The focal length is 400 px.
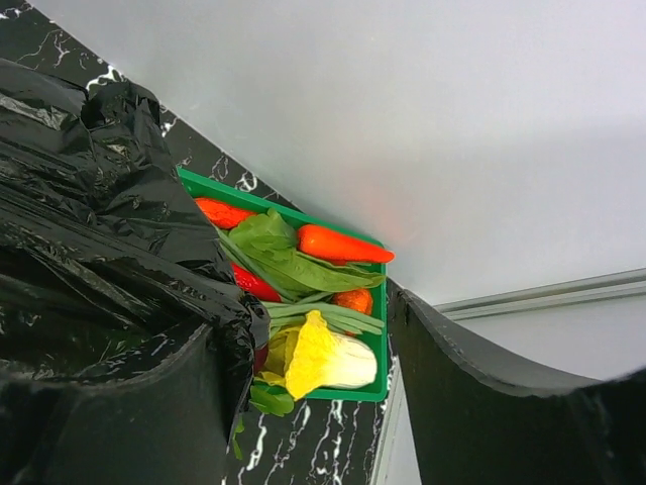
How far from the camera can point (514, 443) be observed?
5.8 centimetres

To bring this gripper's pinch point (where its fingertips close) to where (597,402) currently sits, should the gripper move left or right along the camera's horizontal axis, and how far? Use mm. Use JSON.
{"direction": "right", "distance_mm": 32}

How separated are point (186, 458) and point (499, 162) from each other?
1.534 feet

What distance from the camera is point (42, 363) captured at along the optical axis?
12.3cm

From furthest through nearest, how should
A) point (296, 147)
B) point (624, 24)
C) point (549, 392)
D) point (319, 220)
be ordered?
point (319, 220) > point (296, 147) > point (624, 24) > point (549, 392)

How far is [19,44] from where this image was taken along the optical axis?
1.472 feet

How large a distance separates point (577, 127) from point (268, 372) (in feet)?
1.422

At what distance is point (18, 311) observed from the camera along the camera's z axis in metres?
0.117

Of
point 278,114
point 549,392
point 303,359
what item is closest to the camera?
point 549,392

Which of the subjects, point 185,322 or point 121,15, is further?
point 121,15

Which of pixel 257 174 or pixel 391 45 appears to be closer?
pixel 391 45

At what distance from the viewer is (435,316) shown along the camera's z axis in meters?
0.111

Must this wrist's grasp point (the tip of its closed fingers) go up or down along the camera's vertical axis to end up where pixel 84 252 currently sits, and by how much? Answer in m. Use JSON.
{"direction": "up", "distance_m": 0.018}

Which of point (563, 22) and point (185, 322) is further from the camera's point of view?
point (563, 22)

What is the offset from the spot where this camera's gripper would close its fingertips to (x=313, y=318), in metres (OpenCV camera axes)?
(-0.014, 0.067, 0.325)

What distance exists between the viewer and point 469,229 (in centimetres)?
57.0

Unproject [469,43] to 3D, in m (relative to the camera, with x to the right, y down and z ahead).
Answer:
(0.132, -0.188, 0.363)

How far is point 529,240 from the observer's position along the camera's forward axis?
1.818 ft

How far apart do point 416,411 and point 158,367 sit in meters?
0.072

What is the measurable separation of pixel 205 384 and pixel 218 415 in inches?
0.66

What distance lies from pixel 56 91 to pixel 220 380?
112 millimetres

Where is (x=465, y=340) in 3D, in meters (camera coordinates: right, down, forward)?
(0.033, 0.022, 0.093)

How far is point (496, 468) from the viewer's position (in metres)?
0.066

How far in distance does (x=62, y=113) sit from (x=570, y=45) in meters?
0.390

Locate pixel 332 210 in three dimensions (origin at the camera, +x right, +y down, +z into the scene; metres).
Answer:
(0.009, -0.057, 0.628)

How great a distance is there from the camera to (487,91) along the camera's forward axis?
15.56 inches

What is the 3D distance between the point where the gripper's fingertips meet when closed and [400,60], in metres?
0.330
